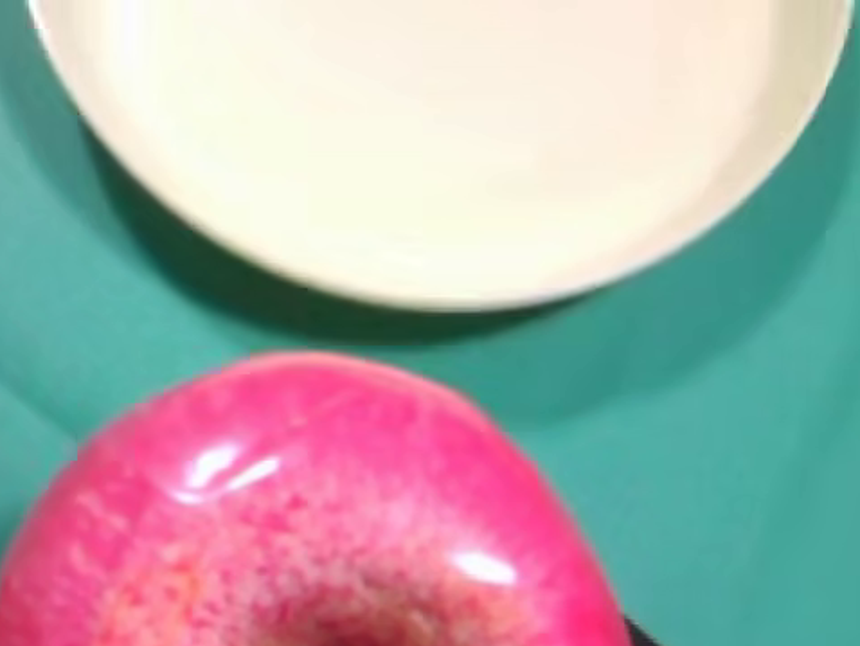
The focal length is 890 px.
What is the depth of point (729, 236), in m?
0.225
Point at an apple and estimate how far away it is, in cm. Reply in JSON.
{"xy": [304, 625], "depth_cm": 8.5}
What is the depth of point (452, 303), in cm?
20.6
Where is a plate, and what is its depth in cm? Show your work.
Pixel: (421, 153)
Edges: (116, 155), (783, 155)
Span in pixels = 783 - 116 = 667 px
Physical span: about 15.4 cm
Depth = focal length * physical span / span in pixels = 890 * 15.4 / 667 = 20.5 cm
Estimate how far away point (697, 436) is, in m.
0.213
